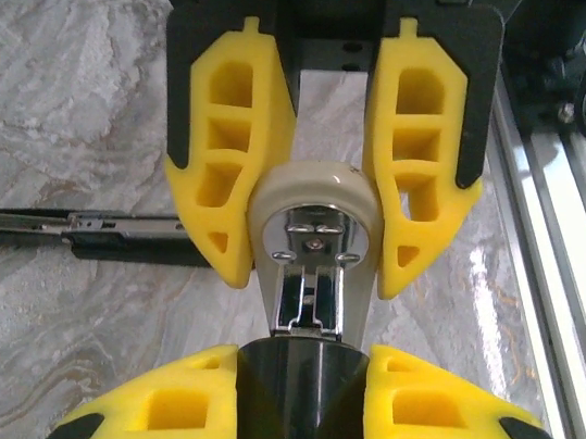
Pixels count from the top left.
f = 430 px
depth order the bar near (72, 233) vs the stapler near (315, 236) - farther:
bar
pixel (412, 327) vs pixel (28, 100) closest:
pixel (412, 327)
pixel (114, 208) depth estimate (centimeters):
34.4
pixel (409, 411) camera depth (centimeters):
6.7
